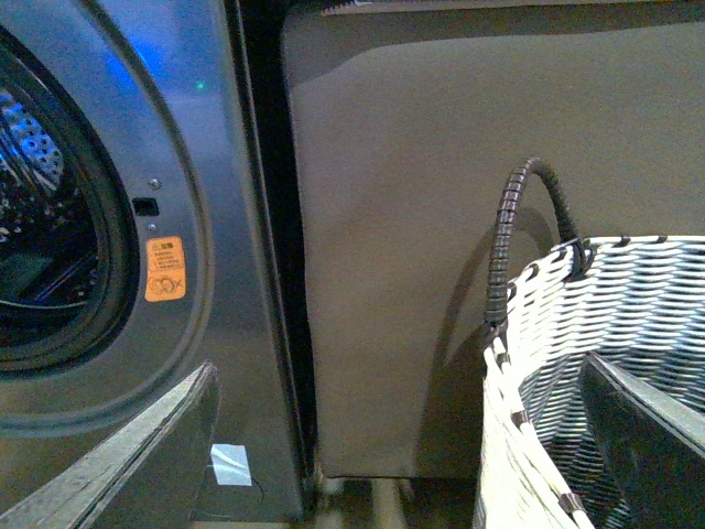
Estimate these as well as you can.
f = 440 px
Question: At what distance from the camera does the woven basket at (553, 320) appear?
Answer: 38 cm

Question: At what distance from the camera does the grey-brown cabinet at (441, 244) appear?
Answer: 38 cm

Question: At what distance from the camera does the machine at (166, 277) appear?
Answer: 39 cm

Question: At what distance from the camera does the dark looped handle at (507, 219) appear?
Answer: 25 cm

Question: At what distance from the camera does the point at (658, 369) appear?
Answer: 45 cm

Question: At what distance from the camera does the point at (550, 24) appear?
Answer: 29 cm

